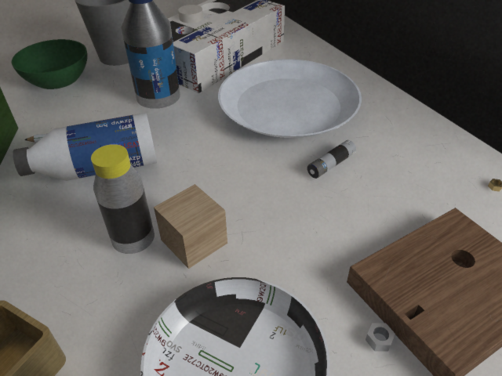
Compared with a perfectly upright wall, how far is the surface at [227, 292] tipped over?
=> 31°
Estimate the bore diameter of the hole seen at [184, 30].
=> 2.6 cm
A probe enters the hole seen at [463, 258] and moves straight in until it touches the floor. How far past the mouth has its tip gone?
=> 1.7 cm
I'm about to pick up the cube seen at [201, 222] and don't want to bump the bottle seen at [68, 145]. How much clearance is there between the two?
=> 8.7 cm
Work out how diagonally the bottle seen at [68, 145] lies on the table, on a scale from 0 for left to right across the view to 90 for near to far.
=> 17°
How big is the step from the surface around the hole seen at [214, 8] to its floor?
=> 1.0 cm
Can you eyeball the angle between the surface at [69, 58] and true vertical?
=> 37°
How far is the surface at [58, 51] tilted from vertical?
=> 26°
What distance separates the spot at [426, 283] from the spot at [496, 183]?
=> 19.0 cm
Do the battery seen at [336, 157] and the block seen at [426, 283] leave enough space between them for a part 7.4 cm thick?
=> Yes
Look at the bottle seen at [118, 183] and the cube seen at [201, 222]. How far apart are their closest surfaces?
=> 0.8 cm
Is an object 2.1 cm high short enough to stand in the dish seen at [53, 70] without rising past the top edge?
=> Yes
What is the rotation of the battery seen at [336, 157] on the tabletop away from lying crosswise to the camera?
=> 42°
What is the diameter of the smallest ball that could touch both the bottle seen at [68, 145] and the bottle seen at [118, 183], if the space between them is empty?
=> 6.7 cm
